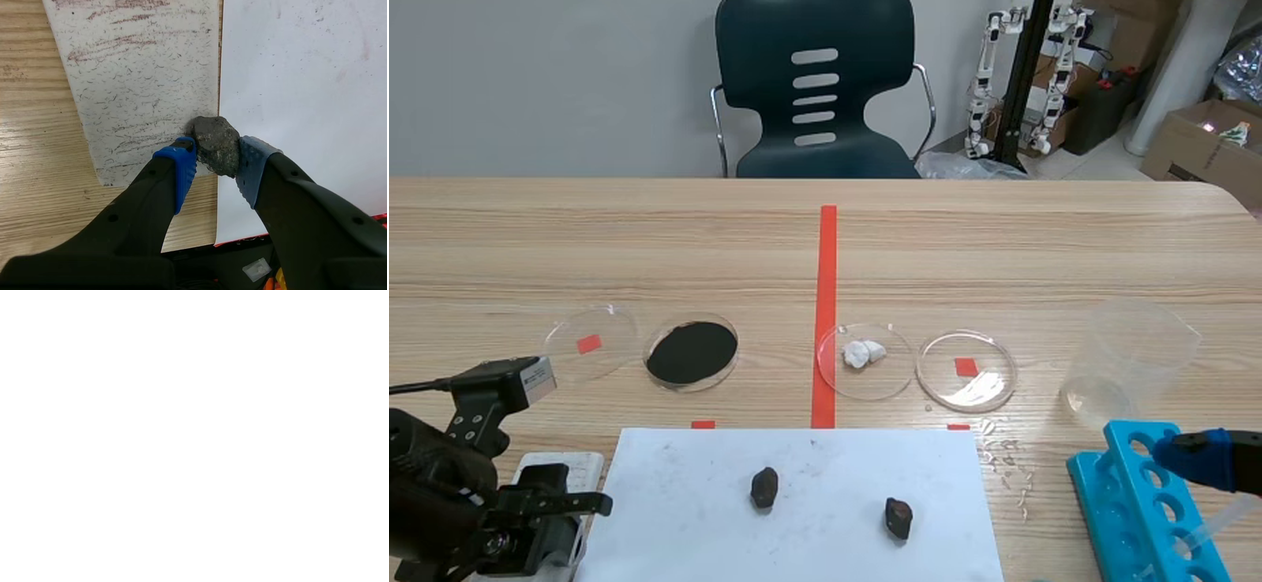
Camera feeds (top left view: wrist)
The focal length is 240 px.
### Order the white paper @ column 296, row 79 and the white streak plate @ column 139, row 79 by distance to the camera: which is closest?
I'd say the white streak plate.

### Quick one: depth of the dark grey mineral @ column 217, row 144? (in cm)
I'd estimate 12.0 cm.

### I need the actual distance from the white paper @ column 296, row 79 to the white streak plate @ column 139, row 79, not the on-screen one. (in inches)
About 3.1 in.

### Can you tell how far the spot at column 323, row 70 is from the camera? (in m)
0.121 m or so.

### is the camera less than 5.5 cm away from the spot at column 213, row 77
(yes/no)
No.

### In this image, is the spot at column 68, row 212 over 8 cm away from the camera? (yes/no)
Yes.

